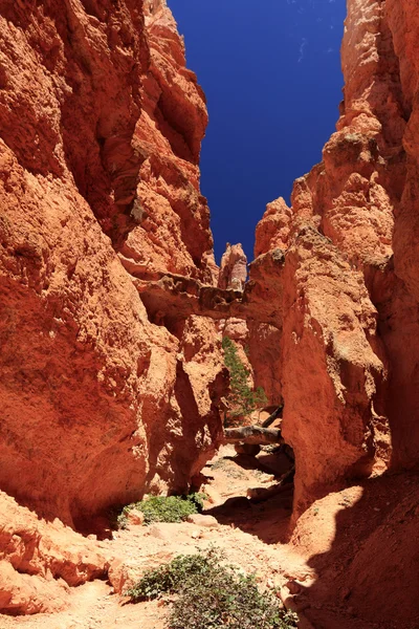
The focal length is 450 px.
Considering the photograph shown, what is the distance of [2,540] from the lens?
5453mm

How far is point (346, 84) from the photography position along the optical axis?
27156 millimetres

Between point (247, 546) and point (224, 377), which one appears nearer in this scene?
point (247, 546)

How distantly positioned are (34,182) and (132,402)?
409 cm

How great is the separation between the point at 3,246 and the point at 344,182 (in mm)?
14697

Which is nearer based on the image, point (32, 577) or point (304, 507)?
point (32, 577)

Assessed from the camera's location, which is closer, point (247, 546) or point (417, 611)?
point (417, 611)

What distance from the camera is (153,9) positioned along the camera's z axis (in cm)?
2753

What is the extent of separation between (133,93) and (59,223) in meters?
4.58

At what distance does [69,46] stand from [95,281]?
439cm

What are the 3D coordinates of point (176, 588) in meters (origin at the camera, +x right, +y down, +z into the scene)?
(-0.45, 3.73, 6.15)

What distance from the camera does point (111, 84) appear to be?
912 centimetres

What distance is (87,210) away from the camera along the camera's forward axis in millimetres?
8180

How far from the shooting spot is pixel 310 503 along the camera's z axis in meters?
10.5

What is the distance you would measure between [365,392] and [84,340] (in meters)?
6.63

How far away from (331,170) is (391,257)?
6.19 m

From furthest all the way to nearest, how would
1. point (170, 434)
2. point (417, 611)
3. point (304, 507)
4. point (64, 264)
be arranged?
point (170, 434) → point (304, 507) → point (64, 264) → point (417, 611)

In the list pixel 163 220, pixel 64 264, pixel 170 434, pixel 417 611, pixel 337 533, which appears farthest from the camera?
pixel 163 220

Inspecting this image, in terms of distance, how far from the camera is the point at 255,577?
6840mm

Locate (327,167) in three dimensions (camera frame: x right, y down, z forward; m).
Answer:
(4.72, -5.90, 18.09)

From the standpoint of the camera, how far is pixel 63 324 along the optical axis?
6.88 m

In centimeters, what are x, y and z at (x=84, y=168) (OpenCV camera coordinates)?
(-242, -283, 874)

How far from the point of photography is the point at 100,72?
886cm
